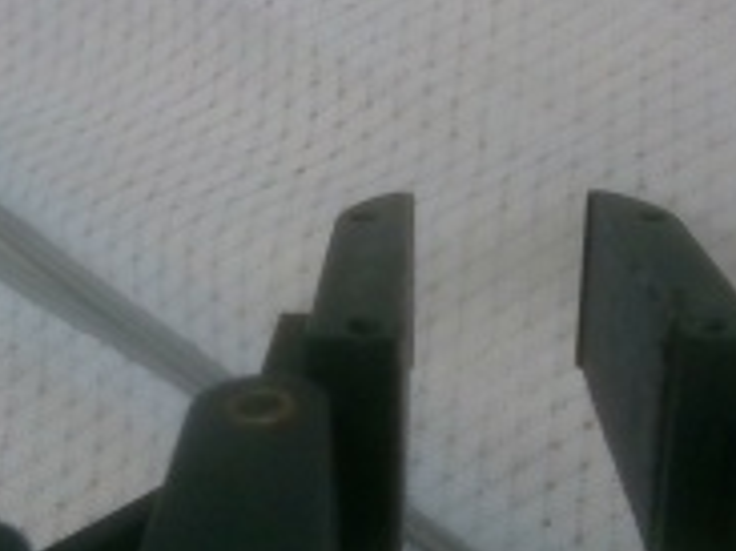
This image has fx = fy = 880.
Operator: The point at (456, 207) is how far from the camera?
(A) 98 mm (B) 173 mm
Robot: B
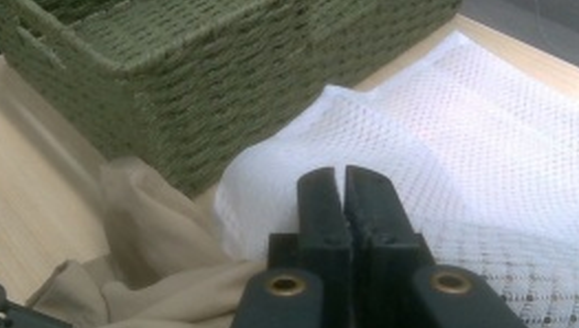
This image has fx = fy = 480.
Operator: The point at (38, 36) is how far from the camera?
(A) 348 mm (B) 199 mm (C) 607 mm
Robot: A
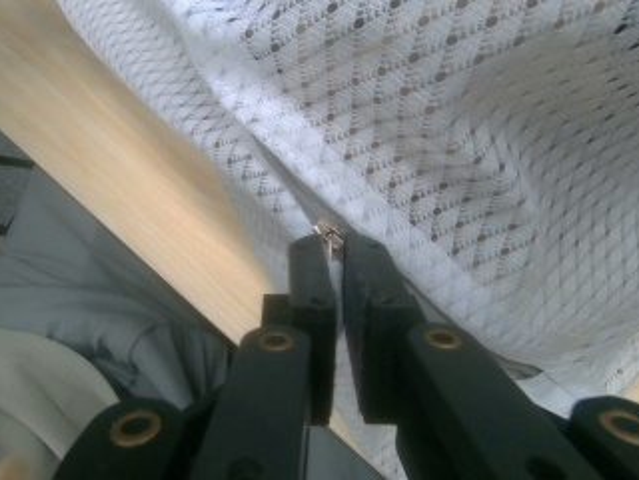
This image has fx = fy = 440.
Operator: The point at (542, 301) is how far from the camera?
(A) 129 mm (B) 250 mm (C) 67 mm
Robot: A
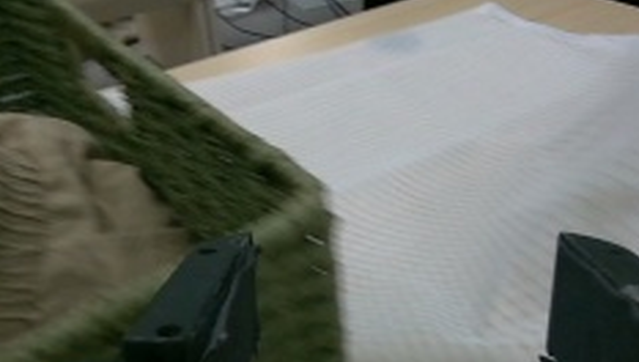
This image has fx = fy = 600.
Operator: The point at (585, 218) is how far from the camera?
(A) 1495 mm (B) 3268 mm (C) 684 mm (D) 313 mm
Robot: D
